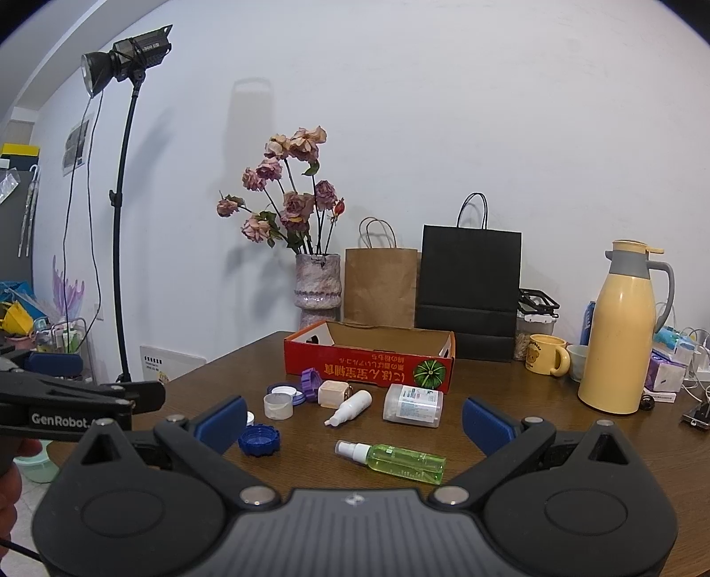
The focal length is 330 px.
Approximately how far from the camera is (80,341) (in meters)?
1.34

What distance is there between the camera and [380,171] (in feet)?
2.94

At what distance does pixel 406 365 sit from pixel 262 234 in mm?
500

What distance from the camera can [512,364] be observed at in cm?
76.0

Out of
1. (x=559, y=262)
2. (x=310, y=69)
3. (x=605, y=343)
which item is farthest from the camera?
(x=310, y=69)

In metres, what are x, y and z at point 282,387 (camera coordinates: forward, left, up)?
(0.549, 0.127, -0.114)

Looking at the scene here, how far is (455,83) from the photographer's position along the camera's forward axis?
2.548 ft

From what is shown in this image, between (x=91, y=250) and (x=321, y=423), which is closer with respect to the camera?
(x=321, y=423)

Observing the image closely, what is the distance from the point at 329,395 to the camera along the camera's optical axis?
20.38 inches

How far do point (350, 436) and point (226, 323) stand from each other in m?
0.85

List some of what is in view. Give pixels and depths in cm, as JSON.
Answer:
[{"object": "beige cube bottle", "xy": [333, 394], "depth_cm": 51.6}, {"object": "grey cap", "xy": [278, 406], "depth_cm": 46.7}, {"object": "green spray bottle", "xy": [393, 460], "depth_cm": 34.3}, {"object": "red cardboard box", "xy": [368, 366], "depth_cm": 61.2}, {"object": "small white spray bottle", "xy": [351, 407], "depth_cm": 47.6}, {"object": "blue cap", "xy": [258, 440], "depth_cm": 38.4}]

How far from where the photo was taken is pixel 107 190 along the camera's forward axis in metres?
1.21

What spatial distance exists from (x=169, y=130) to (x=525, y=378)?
154.4 cm

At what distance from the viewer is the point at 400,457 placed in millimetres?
343

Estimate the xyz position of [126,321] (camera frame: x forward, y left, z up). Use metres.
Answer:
(1.300, 1.102, -0.002)

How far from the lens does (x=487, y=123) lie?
782 millimetres

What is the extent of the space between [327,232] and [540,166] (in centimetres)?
67.2

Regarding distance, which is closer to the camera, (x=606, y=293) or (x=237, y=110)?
(x=606, y=293)
